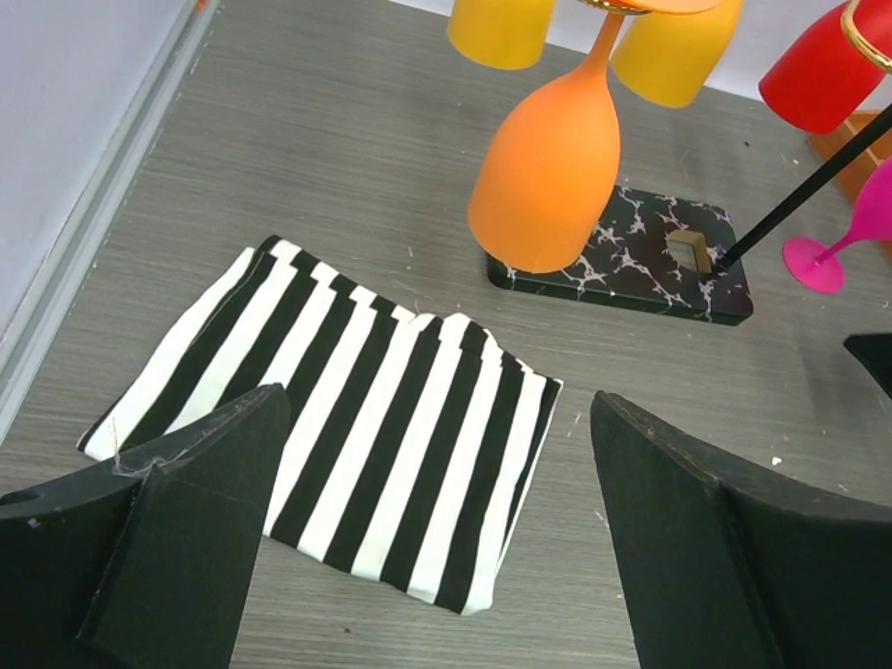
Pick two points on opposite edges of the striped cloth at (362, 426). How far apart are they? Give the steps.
True span: about 28.7 cm
Endpoints: (162, 342), (524, 494)
Span in the image = sqrt((524 - 162)^2 + (494 - 342)^2) = 393 px
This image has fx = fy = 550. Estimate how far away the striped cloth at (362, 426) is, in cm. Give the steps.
Depth = focal length * true span / span in the image = 550 * 28.7 / 393 = 40.2 cm
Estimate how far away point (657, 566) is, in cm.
10.4
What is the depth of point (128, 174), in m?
0.468
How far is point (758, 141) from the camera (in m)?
0.684
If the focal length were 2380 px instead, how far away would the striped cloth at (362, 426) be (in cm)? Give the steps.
Depth = focal length * true span / span in the image = 2380 * 28.7 / 393 = 173.8 cm
